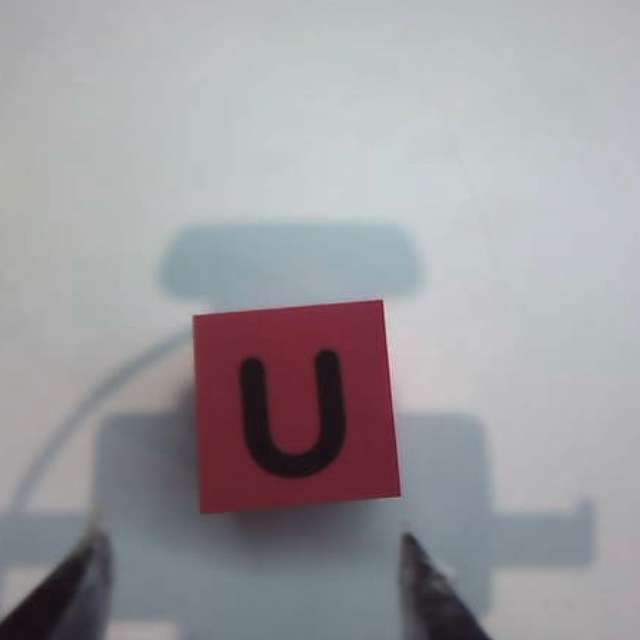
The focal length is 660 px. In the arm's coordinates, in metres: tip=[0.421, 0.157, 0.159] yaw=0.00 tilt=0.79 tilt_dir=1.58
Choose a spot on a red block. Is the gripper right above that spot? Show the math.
Red block: pixel (293, 392)
Going straight down, the gripper lands at: (282, 505)
Offset right in the image ≈ 0.002 m
Offset up in the image ≈ 0.028 m
Image right, in the arm's axes = (cos(yaw), sin(yaw)) = (cos(0.00), sin(0.00)) = (1.000, 0.000)
Image up, in the arm's axes = (-sin(yaw), cos(yaw)) = (0.000, 1.000)
Move = offset right × image right + offset up × image up = 0.002 × (1.000, 0.000) + 0.028 × (0.000, 1.000) = (0.002, 0.028) m
New position = tip + move = (0.421, 0.157) + (0.002, 0.028) = (0.423, 0.185) m
Length of the move = √(0.002² + 0.028²) = 0.028 m
Lined up (within 0.02 m)? 0.028 ≥ 0.02, so no
